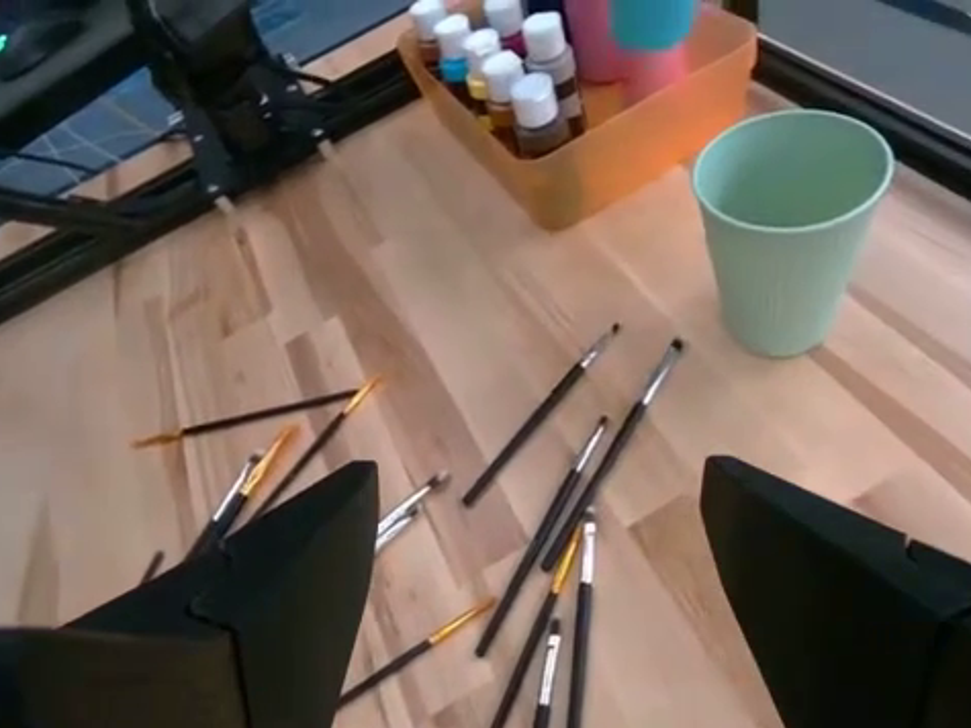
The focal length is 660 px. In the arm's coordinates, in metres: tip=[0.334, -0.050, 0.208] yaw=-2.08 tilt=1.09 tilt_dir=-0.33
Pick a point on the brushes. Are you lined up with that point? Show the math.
Brushes: at (550, 518)
Spot straight below the gripper: below the image
Gap right in the image ≈ -0.049 m
Gap up in the image ≈ 0.103 m
Image right, in the arm's axes = (cos(yaw), sin(yaw)) = (cos(-2.08), sin(-2.08)) = (-0.487, -0.873)
Image up, in the arm's axes = (-sin(yaw), cos(yaw)) = (0.873, -0.487)
Move = gap right × image right + gap up × image up = -0.049 × (-0.487, -0.873) + 0.103 × (0.873, -0.487) = (0.114, -0.007) m
New position = tip + move = (0.334, -0.050) + (0.114, -0.007) = (0.448, -0.057) m
Distance to move = √(0.114² + (-0.007)²) = 0.114 m
Lined up (within 0.02 m)? 0.114 ≥ 0.02, so no
